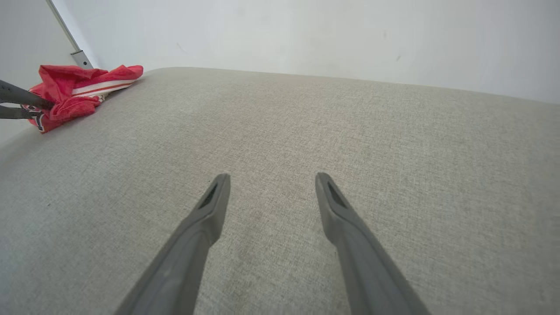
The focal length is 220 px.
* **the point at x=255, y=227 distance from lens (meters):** 0.132
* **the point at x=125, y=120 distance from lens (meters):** 0.262
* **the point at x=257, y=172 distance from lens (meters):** 0.164
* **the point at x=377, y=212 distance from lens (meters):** 0.128
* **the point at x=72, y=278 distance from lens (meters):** 0.129
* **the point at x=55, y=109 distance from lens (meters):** 0.273
